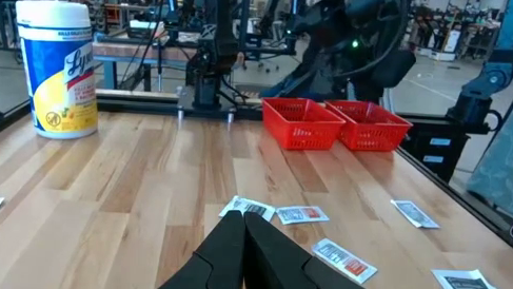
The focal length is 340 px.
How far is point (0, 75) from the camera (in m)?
3.843
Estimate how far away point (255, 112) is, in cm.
74.2
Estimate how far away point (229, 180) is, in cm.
49.6
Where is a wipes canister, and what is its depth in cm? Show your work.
Position in the image: (53, 21)
Edges: (52, 1), (61, 137)
Size in pixels = √((61 − 52)² + (137 − 1)²) = 136 px
Real size ≈ 20.9 cm
Depth = focal length × real size ÷ size in pixels = 340 × 20.9 ÷ 136 = 52.2 cm
